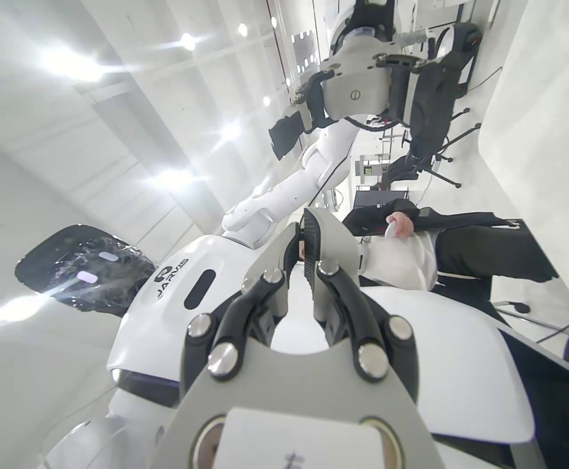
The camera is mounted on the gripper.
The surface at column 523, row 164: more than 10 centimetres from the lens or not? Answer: Yes
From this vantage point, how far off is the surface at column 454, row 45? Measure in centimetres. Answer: 202.2
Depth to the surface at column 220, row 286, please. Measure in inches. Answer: 13.8
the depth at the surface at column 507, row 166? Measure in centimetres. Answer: 32.7
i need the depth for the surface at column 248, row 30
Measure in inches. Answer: 201.1
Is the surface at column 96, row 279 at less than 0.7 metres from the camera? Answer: Yes
